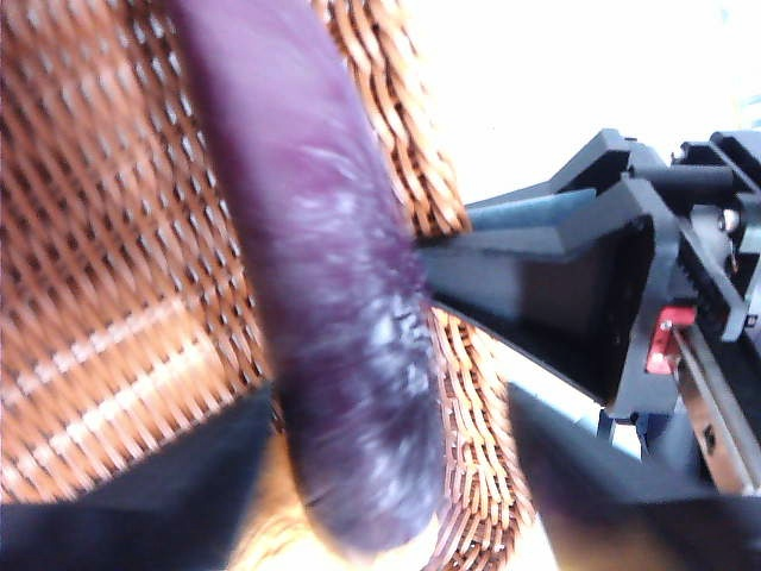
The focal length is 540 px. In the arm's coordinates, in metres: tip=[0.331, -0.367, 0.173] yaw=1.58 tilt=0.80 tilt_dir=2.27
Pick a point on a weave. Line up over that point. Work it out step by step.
Weave: pixel (228, 312)
Going straight down, the gripper lands at: (389, 395)
Error right in the image ≈ -0.008 m
Error up in the image ≈ 0.026 m
Image right, in the arm's axes = (cos(yaw), sin(yaw)) = (cos(1.58), sin(1.58)) = (-0.009, 1.000)
Image up, in the arm's axes = (-sin(yaw), cos(yaw)) = (-1.000, -0.009)
Move = error right × image right + error up × image up = -0.008 × (-0.009, 1.000) + 0.026 × (-1.000, -0.009) = (-0.026, -0.008) m
Target = tip + move = (0.331, -0.367) + (-0.026, -0.008) = (0.305, -0.375) m
Length of the move = √((-0.026)² + (-0.008)²) = 0.027 m
Already lined up (within 0.02 m)? 0.027 ≥ 0.02, so no
